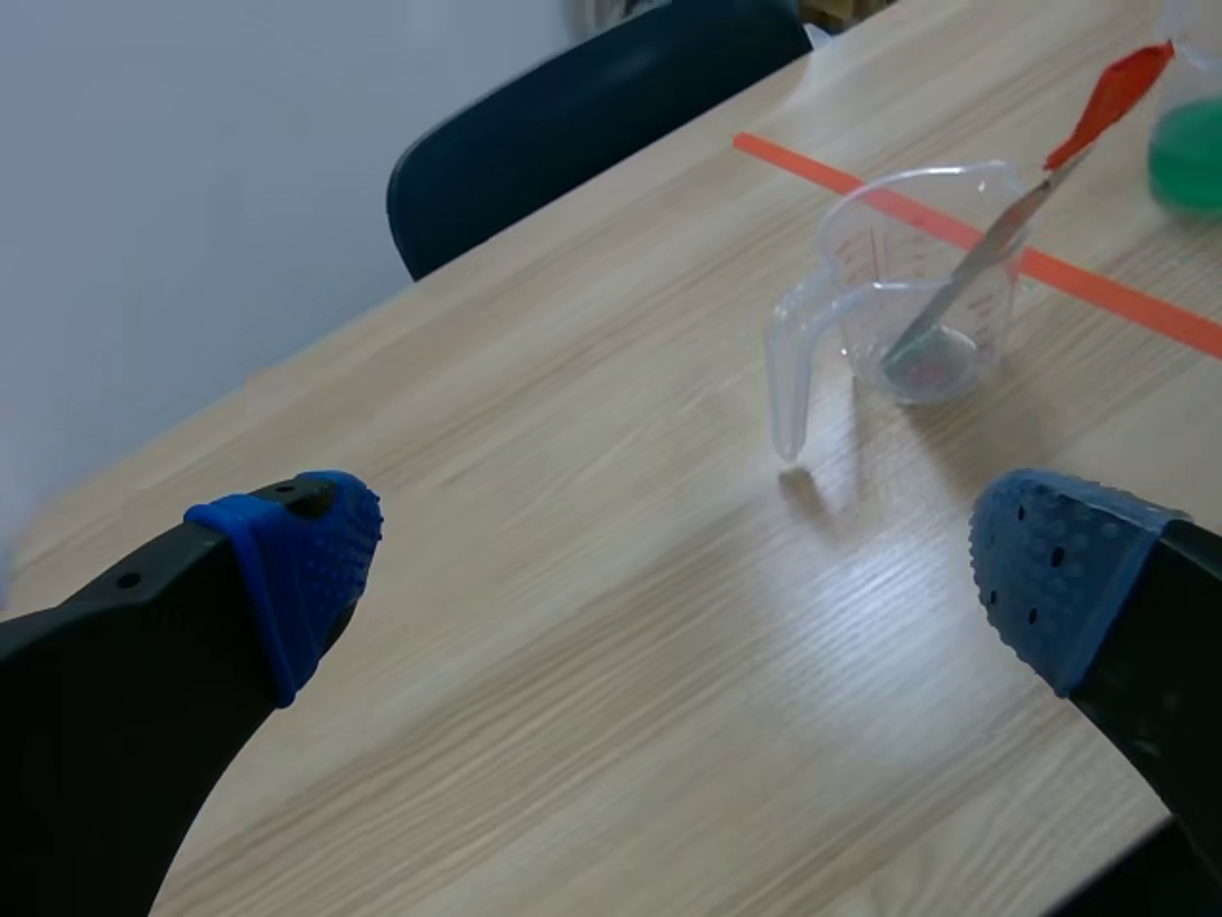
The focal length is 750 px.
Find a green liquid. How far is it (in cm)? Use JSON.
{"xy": [1186, 148], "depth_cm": 39.1}
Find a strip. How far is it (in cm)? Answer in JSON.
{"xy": [1159, 316], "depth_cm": 36.7}
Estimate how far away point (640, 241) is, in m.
0.567
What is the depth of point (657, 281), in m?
0.525
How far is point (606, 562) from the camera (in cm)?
37.7
